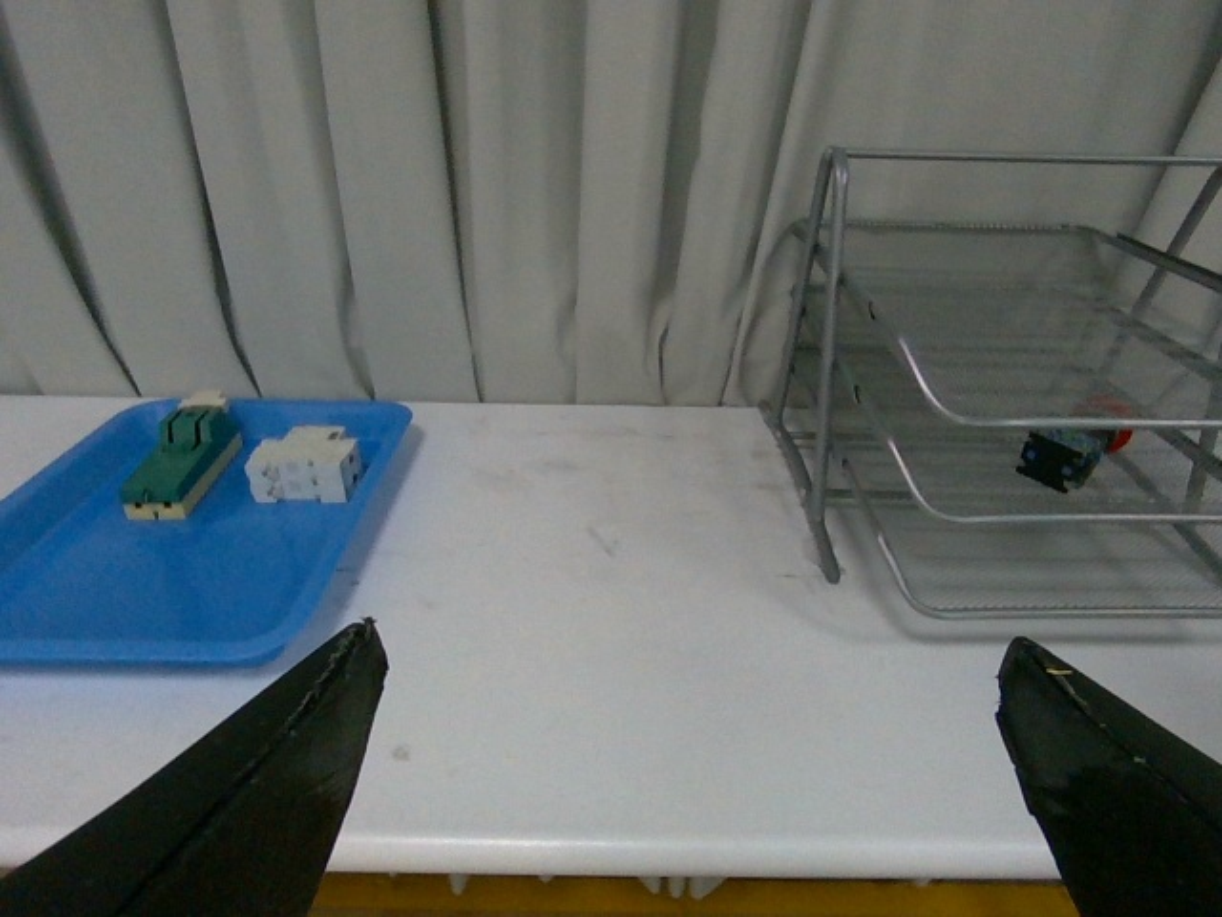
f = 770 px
Q: 5cm wide hole, the white block at (302, 469) pass or not
Yes or no?
A: No.
Q: how long is the green-and-cream switch at (182, 461) actually, not in the image
(Unit: centimeters) No need to be exact.
A: 12cm.
Q: The green-and-cream switch at (182, 461) width? (Unit: centimeters) No need to be exact.
A: 6cm.
